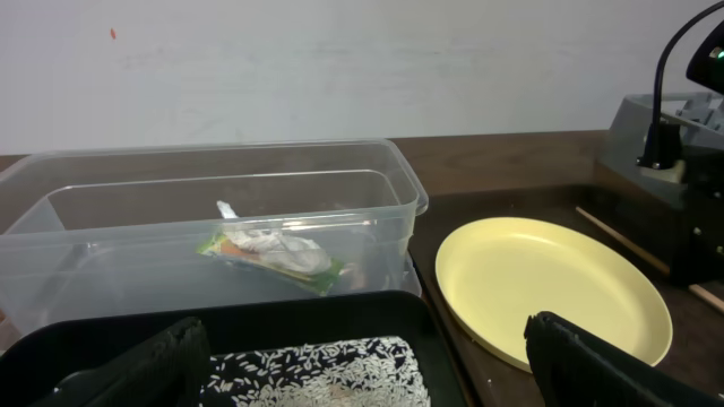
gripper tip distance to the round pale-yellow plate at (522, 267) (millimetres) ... 299
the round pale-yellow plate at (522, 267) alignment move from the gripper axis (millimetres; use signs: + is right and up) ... [151, -137]
